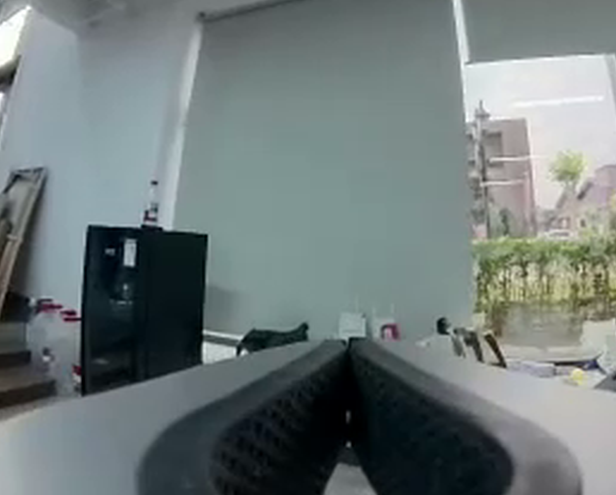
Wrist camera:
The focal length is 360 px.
Operator: Are the camera and the black cabinet located at (x=139, y=307) separated by more than 200 centimetres?
Robot: No.
Operator: Measure the black cabinet located at (x=139, y=307) to point (x=512, y=34), straight line. A rough figure will do. Don't use digits.
Robot: Two hundred seventeen centimetres.
Operator: Looking at this photo, is point (x=569, y=46) farther from the camera than point (x=168, y=127)?
Robot: No.
Operator: please estimate depth for point (x=512, y=34)
A rough figure will do. Don't use digits.
Robot: One hundred forty-eight centimetres.
Operator: how far apart point (x=371, y=101) and point (x=268, y=173)
A rough figure will do. Don't use digits.
Robot: Seventy centimetres.
